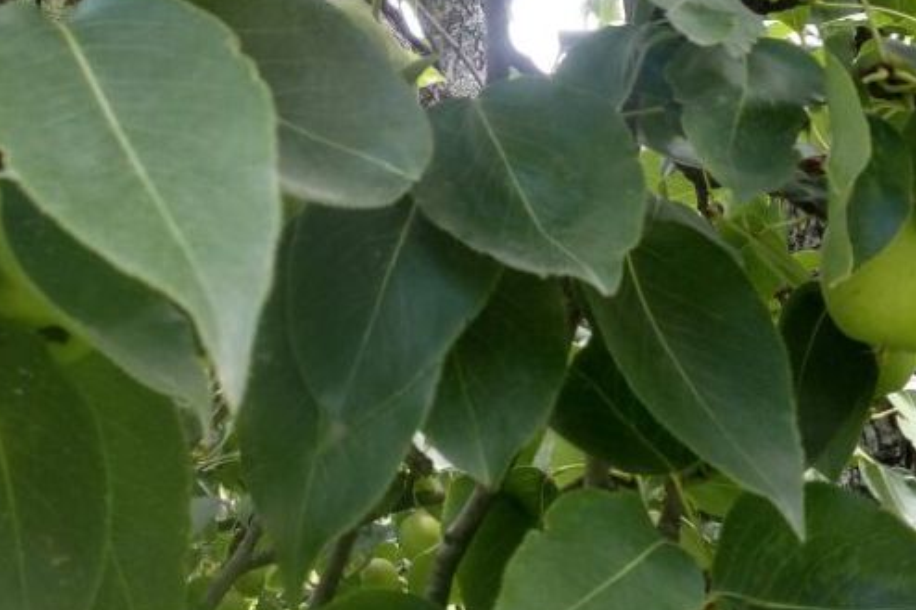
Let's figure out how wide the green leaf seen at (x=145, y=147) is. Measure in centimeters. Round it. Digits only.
5

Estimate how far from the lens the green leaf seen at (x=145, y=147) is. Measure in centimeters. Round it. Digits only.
52

